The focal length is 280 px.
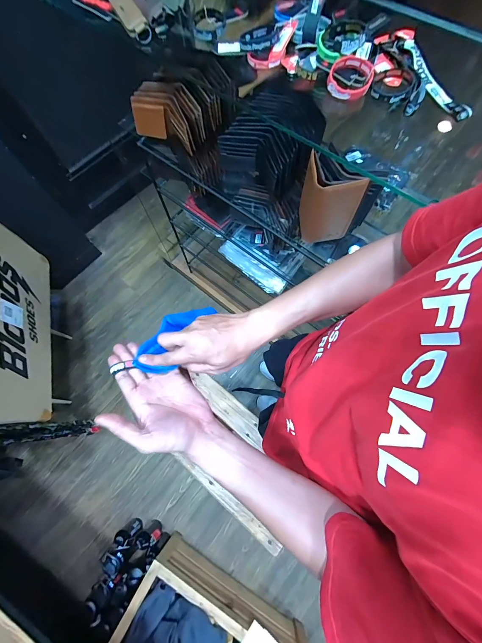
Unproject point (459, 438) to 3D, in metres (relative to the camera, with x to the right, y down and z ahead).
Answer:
(0.134, 0.072, 0.170)

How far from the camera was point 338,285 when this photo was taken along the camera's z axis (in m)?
0.397

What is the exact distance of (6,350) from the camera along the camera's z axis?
86.7 centimetres

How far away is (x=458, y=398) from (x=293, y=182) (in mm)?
867

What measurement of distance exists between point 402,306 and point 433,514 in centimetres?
16.5

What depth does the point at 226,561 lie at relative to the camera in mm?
1219

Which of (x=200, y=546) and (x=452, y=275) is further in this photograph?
(x=200, y=546)

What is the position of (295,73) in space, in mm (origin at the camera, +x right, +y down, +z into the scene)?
(95, -430, 479)

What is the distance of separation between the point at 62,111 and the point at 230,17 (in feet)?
3.574

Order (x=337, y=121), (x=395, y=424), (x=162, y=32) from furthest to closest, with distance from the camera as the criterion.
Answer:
(x=337, y=121), (x=162, y=32), (x=395, y=424)

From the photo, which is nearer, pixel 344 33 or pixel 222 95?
pixel 344 33

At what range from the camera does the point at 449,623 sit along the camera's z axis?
0.517 feet

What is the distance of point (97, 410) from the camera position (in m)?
1.447

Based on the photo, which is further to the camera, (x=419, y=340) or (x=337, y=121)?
(x=337, y=121)

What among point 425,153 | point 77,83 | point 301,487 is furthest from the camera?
point 425,153

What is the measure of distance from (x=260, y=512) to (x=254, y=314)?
0.812 ft

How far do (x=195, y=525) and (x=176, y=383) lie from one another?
1227 millimetres

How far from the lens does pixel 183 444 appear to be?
32.4 cm

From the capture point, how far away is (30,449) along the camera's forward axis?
132.0 cm

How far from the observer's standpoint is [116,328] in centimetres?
157.7

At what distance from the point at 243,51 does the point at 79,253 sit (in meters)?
1.504

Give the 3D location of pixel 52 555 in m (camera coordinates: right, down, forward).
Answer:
(-0.838, 1.039, 1.227)

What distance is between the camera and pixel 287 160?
686mm
